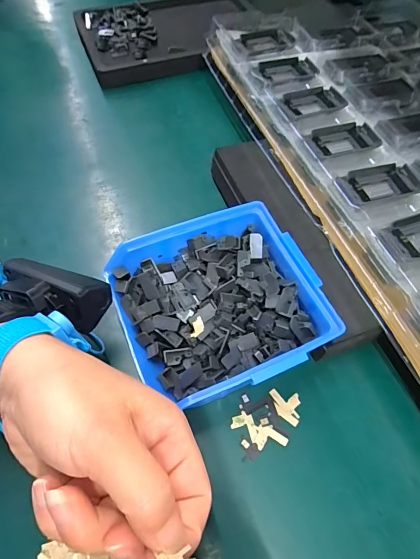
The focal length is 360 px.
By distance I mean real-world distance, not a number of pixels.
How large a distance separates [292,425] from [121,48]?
487 millimetres

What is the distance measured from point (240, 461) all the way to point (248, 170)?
0.252 meters

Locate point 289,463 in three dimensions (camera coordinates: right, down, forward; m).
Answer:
(0.055, 0.127, 0.246)

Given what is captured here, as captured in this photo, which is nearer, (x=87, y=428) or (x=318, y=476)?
(x=87, y=428)

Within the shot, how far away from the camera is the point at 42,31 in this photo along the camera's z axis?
500 mm

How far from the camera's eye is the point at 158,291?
26.4 cm

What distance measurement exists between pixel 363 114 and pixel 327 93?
46 millimetres

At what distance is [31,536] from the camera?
220 millimetres

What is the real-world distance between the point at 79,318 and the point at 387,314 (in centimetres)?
22.0

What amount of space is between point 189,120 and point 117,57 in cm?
13.6

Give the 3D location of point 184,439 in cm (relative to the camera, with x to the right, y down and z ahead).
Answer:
(-1.2, 7.5, 16.8)

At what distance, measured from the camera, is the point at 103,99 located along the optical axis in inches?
17.10

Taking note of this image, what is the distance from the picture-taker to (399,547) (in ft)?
0.744

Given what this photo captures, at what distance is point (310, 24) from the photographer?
44.4cm

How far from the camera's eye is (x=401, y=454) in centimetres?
25.2

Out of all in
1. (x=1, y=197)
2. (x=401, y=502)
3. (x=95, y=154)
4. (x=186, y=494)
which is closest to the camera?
(x=186, y=494)

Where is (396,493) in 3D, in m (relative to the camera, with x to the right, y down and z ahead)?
(0.125, 0.144, 0.240)

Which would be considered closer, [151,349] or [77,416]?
[77,416]

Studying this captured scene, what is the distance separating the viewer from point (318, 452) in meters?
0.252

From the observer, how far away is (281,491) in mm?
237

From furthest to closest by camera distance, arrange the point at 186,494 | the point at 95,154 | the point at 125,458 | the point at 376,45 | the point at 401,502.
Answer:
the point at 376,45
the point at 95,154
the point at 401,502
the point at 186,494
the point at 125,458

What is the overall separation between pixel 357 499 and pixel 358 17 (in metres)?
0.543
